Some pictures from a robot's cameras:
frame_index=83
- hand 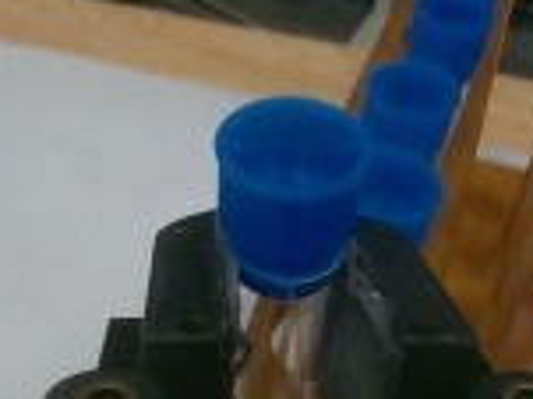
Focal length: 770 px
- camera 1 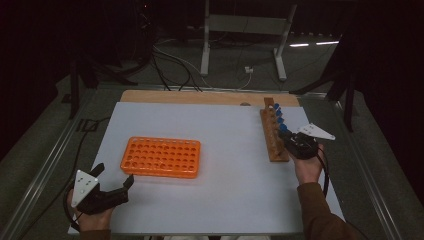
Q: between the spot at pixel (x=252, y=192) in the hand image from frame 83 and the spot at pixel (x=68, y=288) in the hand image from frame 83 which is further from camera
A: The spot at pixel (x=68, y=288) in the hand image from frame 83.
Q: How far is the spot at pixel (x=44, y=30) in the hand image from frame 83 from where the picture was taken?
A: 45.2 cm.
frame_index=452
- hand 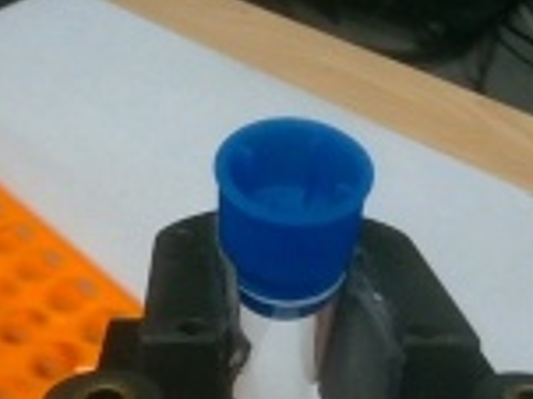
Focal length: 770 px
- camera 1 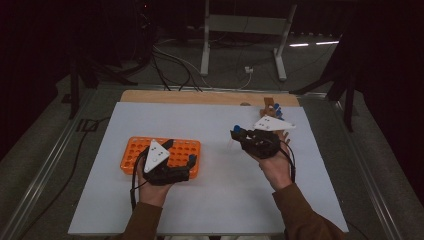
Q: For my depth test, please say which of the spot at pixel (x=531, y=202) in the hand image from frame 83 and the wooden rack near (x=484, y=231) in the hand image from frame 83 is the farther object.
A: The wooden rack near (x=484, y=231) in the hand image from frame 83.
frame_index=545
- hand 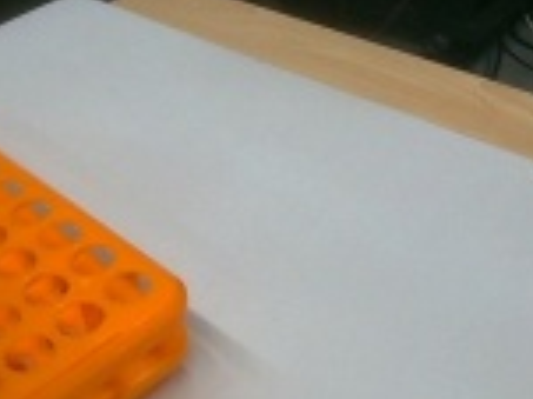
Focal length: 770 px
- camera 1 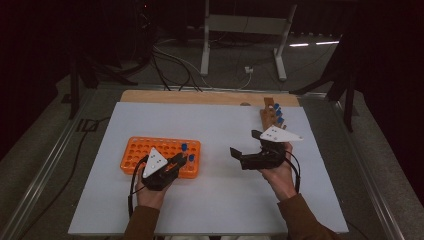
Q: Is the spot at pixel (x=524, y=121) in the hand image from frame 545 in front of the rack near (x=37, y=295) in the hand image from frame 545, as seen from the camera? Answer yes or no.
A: No.
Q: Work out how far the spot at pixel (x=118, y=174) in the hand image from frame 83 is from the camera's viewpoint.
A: 31.4 cm.
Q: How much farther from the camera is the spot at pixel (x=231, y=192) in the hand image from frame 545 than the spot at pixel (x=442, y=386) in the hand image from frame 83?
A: 33.7 cm.
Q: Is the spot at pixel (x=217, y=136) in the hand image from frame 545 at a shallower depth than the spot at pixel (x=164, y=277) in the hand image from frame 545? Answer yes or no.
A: No.
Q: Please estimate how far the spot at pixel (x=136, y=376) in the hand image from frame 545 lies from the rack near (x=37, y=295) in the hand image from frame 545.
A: 5.0 cm.
